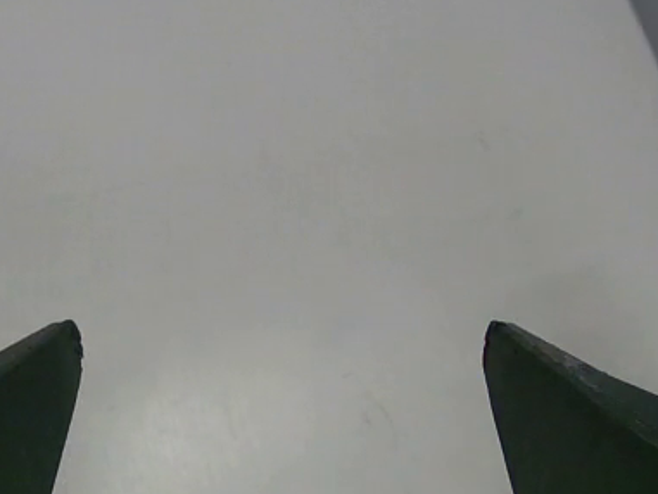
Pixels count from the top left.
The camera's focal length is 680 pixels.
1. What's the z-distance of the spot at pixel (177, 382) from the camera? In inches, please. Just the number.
17.1
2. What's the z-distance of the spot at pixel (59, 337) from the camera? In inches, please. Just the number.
5.3
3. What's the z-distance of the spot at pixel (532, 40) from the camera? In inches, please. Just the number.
26.3
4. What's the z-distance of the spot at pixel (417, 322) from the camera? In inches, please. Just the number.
20.7
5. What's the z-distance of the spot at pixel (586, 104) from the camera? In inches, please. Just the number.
26.8
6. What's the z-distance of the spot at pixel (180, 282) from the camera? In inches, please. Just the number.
17.8
